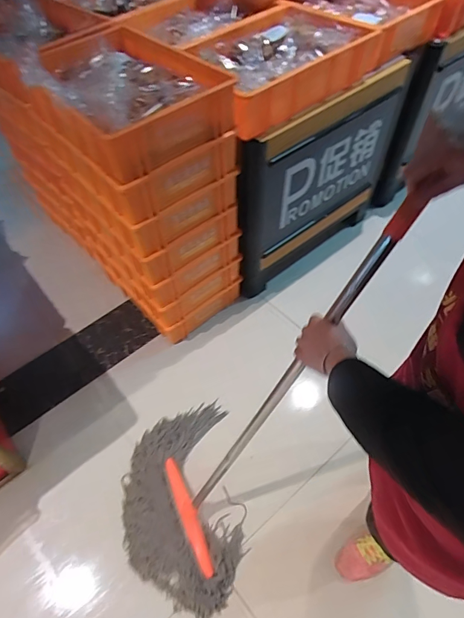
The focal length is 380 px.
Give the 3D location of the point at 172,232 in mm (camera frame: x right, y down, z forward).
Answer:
(-182, -228, 1140)

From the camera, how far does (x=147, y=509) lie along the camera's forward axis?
112.6cm

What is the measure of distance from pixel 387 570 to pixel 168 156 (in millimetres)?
1271

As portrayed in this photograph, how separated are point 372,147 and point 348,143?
0.165 meters

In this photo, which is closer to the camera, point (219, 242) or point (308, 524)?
point (308, 524)

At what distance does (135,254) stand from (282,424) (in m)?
0.757

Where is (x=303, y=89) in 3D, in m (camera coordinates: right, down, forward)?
(0.197, -0.613, 1.111)

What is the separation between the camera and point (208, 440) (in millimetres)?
1286

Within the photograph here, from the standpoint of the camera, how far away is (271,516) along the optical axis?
3.789 ft

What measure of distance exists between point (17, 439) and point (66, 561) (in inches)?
17.23

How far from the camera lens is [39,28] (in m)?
1.332

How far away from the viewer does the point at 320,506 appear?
1163mm

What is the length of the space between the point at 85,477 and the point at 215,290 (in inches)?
32.36

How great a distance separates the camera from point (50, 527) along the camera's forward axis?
113.9 centimetres

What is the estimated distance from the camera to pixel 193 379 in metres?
1.458

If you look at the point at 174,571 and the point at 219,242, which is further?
the point at 219,242

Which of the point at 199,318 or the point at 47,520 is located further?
the point at 199,318

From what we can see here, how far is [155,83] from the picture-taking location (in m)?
1.031

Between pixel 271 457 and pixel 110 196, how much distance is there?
953 mm

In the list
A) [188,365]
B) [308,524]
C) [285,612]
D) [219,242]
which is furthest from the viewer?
[188,365]

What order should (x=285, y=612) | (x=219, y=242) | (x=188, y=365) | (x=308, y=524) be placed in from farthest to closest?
(x=188, y=365)
(x=219, y=242)
(x=308, y=524)
(x=285, y=612)

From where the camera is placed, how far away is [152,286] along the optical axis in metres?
1.249

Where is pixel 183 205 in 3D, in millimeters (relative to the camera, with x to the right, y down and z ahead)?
(-143, -297, 1106)
